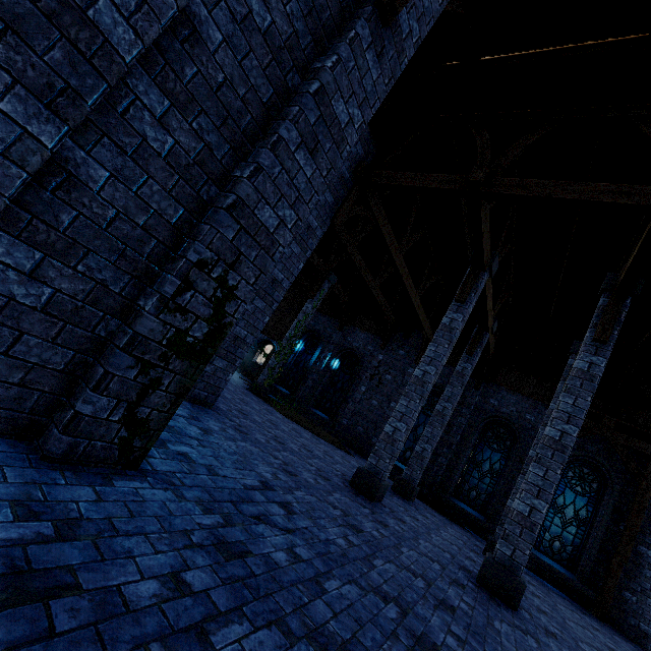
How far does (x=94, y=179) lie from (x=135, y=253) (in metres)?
0.60

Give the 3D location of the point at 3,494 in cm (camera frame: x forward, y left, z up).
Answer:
(199, 197, -104)

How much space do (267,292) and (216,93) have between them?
473 centimetres

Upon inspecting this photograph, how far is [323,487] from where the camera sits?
6.39 meters

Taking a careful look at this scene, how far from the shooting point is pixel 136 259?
2.77 meters

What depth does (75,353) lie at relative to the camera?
104 inches

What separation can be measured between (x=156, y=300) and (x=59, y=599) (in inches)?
76.4

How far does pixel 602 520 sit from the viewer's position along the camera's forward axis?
1120 cm

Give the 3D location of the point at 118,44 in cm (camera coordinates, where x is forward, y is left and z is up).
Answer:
(202, 128, 175)

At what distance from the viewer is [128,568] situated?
2004 mm

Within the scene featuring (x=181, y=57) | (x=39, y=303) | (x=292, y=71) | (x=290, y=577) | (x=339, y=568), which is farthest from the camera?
(x=339, y=568)

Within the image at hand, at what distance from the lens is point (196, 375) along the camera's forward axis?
327 cm

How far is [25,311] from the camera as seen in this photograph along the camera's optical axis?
2.33 meters

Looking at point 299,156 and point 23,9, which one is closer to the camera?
point 23,9

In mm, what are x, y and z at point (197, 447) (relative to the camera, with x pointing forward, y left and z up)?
(4625, 1814, -1727)

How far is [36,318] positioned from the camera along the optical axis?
238 cm

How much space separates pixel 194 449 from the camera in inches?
179

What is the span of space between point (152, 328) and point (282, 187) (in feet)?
6.04

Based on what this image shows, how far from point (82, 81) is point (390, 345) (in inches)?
658

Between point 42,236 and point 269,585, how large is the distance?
3.12m

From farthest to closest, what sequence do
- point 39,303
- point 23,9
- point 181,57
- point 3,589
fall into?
point 181,57 > point 39,303 > point 23,9 > point 3,589

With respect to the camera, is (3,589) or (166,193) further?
(166,193)
